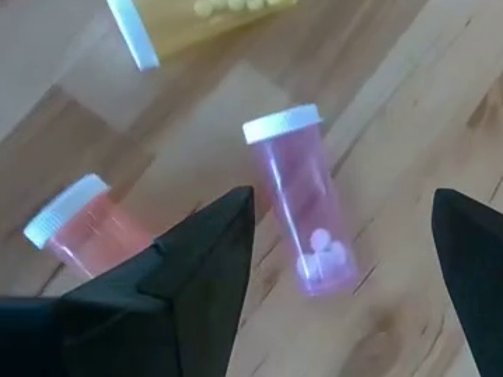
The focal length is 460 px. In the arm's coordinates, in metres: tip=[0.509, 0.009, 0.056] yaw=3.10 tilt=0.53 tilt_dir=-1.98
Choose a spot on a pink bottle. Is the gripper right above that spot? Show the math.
Pink bottle: at (307, 201)
Where the gripper would land: (307, 206)
Gap right in the picture ≈ 0.001 m
Gap up in the picture ≈ 0.002 m
Picture right, in the arm's axes = (cos(yaw), sin(yaw)) = (cos(3.10), sin(3.10)) = (-0.999, 0.042)
Picture up, in the arm's axes = (-sin(yaw), cos(yaw)) = (-0.042, -0.999)
Move = gap right * picture right + gap up * picture up = 0.001 * (-0.999, 0.042) + 0.002 * (-0.042, -0.999) = (-0.001, -0.002) m
New position = tip + move = (0.509, 0.009) + (-0.001, -0.002) = (0.508, 0.007) m
Distance to move = sqrt((-0.001)^2 + (-0.002)^2) = 0.002 m
Lined up (within 0.02 m)? 0.002 < 0.02, so yes
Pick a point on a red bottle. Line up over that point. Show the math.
Red bottle: at (84, 230)
Where the gripper would land: (307, 206)
Gap right in the picture ≈ -0.076 m
Gap up in the picture ≈ -0.008 m
Picture right, in the arm's axes = (cos(yaw), sin(yaw)) = (cos(3.10), sin(3.10)) = (-0.999, 0.042)
Picture up, in the arm's axes = (-sin(yaw), cos(yaw)) = (-0.042, -0.999)
Move = gap right * picture right + gap up * picture up = -0.076 * (-0.999, 0.042) + (-0.008) * (-0.042, -0.999) = (0.076, 0.005) m
New position = tip + move = (0.509, 0.009) + (0.076, 0.005) = (0.585, 0.014) m
Distance to move = sqrt(0.076^2 + 0.005^2) = 0.076 m
Lined up before moving (within 0.02 m)? 0.076 >= 0.02, so no
